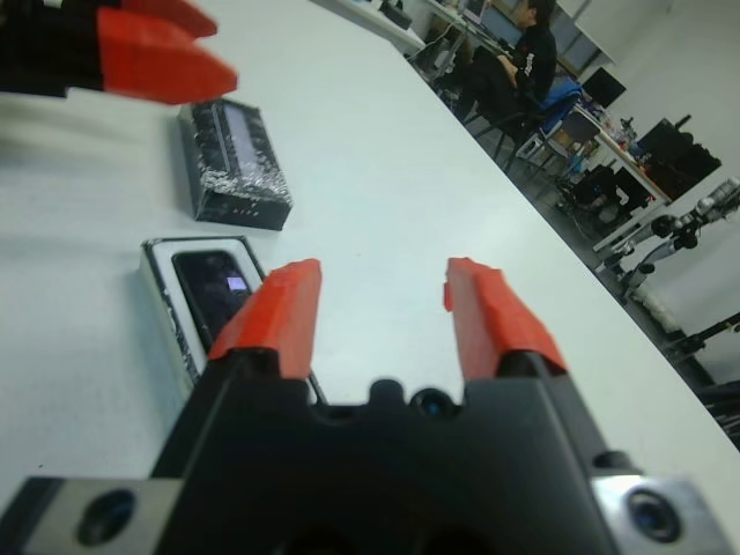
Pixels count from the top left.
<question>Say which is nearer to the lens: the spot at pixel (505, 113) or the spot at pixel (287, 112).</question>
<answer>spot at pixel (287, 112)</answer>
<question>Locate a seated person with one point.</question>
<answer>(517, 60)</answer>
<question>Depth reading at the spot at pixel (133, 316), in feet?</question>
<answer>0.5</answer>
